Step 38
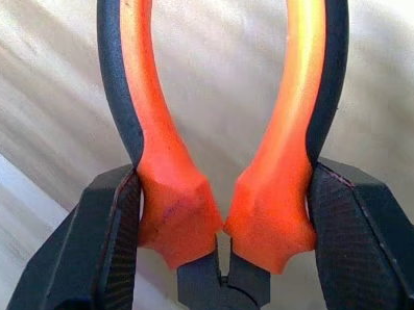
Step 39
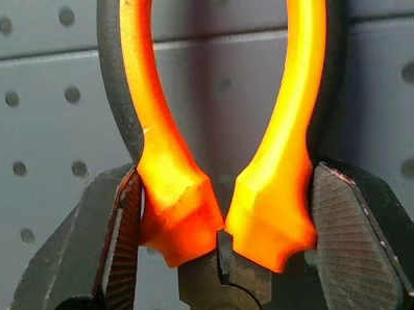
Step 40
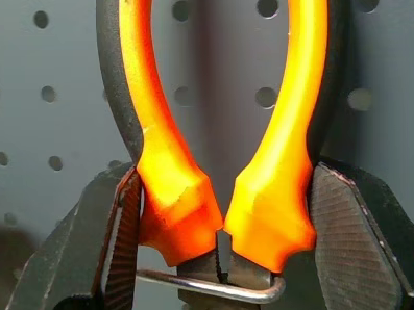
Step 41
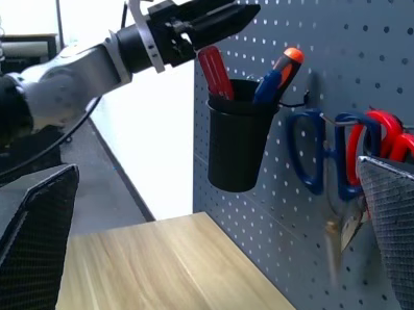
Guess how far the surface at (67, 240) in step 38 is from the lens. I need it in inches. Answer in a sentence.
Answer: The camera is separated from the surface at (67, 240) in step 38 by 2.6 inches.
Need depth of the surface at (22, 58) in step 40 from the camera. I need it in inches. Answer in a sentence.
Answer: Looking through the camera, the surface at (22, 58) in step 40 is about 5.4 inches away.
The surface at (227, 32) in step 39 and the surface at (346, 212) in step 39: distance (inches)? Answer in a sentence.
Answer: In the real scene, the surface at (227, 32) in step 39 and the surface at (346, 212) in step 39 are separated by 2.4 inches, point to point.
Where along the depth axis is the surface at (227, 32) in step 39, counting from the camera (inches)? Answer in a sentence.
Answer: Relative to the camera, the surface at (227, 32) in step 39 sits at a depth of 4.5 inches.
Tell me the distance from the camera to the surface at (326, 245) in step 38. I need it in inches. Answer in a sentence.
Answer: The camera's distance to the surface at (326, 245) in step 38 comes out to 3.4 inches.
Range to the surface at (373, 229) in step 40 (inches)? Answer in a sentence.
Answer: Relative to the camera, the surface at (373, 229) in step 40 sits at a depth of 2.7 inches.
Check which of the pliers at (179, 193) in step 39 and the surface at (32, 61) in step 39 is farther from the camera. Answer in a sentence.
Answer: Of the pair the pliers at (179, 193) in step 39 and the surface at (32, 61) in step 39, the one farther out is the surface at (32, 61) in step 39.
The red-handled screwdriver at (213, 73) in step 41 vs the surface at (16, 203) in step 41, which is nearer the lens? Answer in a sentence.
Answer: Of the two, the red-handled screwdriver at (213, 73) in step 41 and the surface at (16, 203) in step 41, the one nearest the camera is the surface at (16, 203) in step 41.
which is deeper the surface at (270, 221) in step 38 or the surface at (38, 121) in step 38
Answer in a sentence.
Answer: As for the surface at (270, 221) in step 38 and the surface at (38, 121) in step 38, the farther away is the surface at (38, 121) in step 38.
